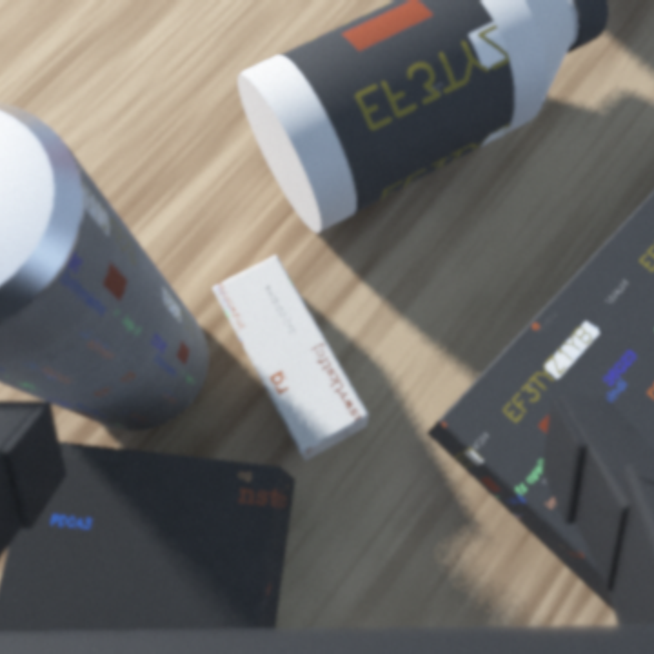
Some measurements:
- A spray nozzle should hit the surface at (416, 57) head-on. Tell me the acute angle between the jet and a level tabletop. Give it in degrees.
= 76
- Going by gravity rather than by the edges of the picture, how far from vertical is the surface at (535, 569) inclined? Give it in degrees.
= 90
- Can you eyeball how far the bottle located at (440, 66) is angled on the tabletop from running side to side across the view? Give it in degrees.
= 30
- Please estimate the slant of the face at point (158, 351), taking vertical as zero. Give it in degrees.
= 0
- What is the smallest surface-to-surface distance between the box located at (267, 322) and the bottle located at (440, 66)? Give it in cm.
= 1.9
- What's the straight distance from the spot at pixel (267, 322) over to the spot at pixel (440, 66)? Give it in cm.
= 10.7
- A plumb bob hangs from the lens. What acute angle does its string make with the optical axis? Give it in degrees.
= 17
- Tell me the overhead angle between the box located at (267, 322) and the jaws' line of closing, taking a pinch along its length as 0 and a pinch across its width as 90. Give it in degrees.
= 61
